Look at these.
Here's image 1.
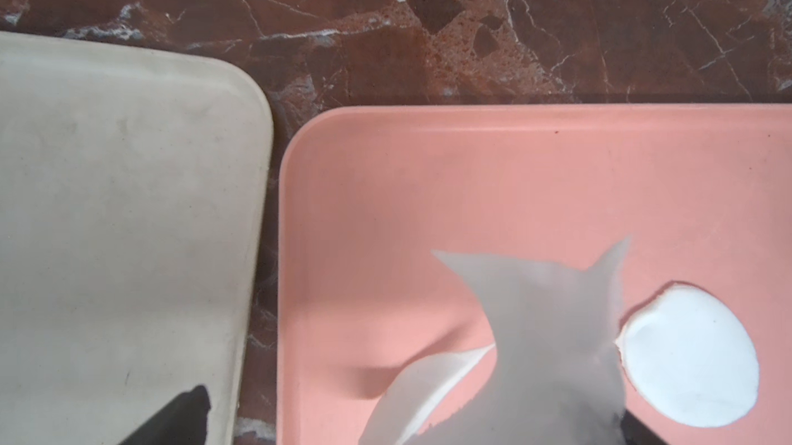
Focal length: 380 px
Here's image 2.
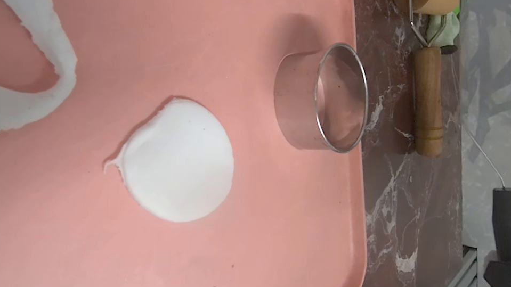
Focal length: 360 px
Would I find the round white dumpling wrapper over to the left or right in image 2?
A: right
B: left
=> B: left
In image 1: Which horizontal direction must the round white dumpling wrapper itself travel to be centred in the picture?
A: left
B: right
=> A: left
